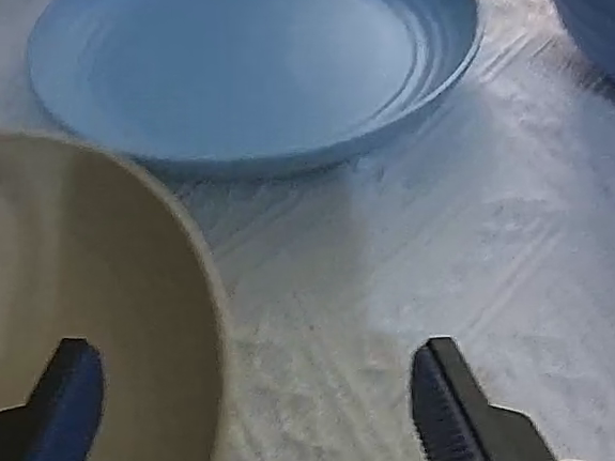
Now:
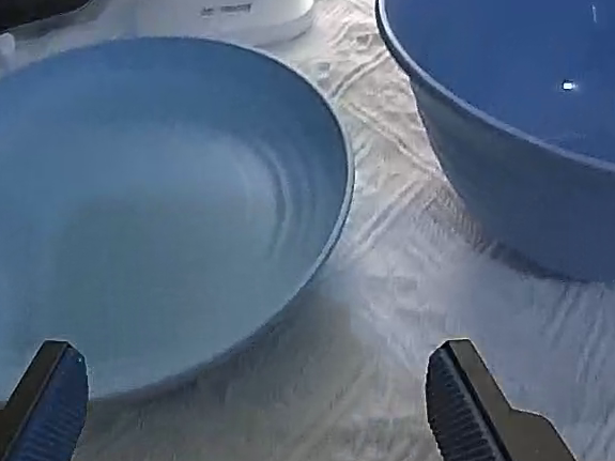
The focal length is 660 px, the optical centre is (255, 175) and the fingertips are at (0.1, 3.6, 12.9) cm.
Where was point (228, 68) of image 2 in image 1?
out of view
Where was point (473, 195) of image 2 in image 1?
[584, 26]
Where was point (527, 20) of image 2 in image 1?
out of view
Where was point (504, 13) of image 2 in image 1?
out of view
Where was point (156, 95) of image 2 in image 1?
out of view
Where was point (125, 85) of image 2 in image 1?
out of view
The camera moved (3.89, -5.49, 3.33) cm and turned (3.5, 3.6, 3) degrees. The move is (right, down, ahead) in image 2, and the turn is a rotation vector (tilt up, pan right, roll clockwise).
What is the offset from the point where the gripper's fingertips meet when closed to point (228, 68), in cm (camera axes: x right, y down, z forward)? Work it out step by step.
Same point in image 1: out of view, so can't triangulate
Estimated depth ≈ 29.1 cm
Right of the camera = (x - centre x) · depth / focal length = (228 - 255) · 29.1 / 660 = -1.2 cm
Down from the camera = (y - centre y) · depth / focal length = (68 - 175) · 29.1 / 660 = -4.7 cm
From the fingertips = (right, down, depth) - fingertips = (-1.2, -4.7, 29.1) - (0.1, 3.6, 12.9) = (-1.3, -8.3, 16.2) cm
If I closed now, would that point be between the fingertips? no
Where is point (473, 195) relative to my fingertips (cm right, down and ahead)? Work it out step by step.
Same point in image 1: (584, 26)
Lens distortion: too large to triangulate
Estimated depth ≈ 19.2 cm
Right of the camera ≈ 6.6 cm
Down from the camera ≈ 0.6 cm
From the fingertips = (right, down, depth) - fingertips = (6.6, 0.6, 19.2) - (0.1, 3.6, 12.9) = (6.5, -3.0, 6.3) cm
If I closed now, would that point be between the fingertips? no
